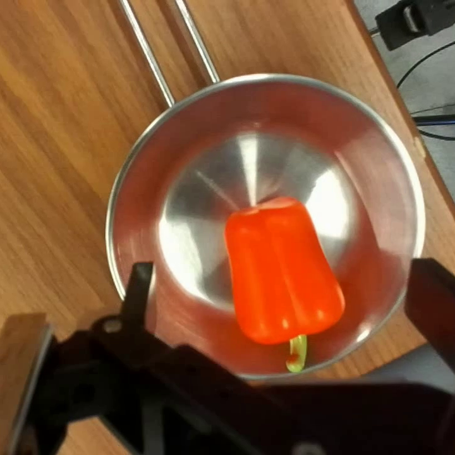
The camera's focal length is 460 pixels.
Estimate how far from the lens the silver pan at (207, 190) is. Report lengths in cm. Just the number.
22.1
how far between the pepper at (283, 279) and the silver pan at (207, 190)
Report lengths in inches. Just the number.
2.3
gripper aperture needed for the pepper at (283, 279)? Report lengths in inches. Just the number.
1.7
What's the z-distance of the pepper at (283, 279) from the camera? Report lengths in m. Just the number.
0.193
